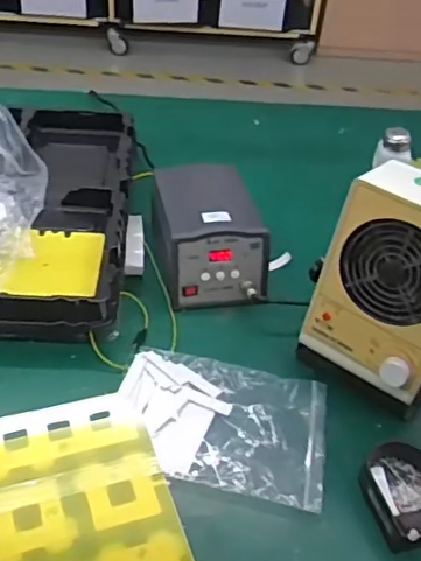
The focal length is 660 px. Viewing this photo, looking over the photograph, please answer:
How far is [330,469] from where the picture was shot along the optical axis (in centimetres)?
68.0

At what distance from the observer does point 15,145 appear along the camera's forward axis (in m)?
0.760

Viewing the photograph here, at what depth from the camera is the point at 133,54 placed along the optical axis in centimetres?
279.4

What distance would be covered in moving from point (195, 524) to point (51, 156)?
65.6cm

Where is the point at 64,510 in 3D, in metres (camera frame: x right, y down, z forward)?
(-0.106, 0.166, 0.483)

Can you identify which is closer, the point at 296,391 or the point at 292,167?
the point at 296,391

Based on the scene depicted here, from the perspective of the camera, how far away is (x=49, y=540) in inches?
18.31

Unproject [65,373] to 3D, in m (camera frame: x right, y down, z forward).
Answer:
(-0.165, 0.106, 0.751)

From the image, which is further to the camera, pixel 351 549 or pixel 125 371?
pixel 125 371

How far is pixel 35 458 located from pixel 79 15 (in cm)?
252.3

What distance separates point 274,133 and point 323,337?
1.868 ft

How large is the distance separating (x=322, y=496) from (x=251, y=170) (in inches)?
26.75

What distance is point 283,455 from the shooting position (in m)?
0.693

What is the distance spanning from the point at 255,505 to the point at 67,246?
1.304 feet

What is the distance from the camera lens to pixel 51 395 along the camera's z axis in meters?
0.733

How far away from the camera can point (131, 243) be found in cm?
92.1

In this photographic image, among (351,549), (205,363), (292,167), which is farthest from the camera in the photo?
(292,167)

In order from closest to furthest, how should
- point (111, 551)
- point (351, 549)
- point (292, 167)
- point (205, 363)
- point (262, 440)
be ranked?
point (111, 551) < point (351, 549) < point (262, 440) < point (205, 363) < point (292, 167)

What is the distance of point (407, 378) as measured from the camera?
0.691 metres

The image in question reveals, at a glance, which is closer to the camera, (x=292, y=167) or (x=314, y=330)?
(x=314, y=330)

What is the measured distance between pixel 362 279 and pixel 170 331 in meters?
0.252

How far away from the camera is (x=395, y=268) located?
0.669m

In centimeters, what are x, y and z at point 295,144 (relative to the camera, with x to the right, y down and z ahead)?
(15.2, -24.6, 118.2)
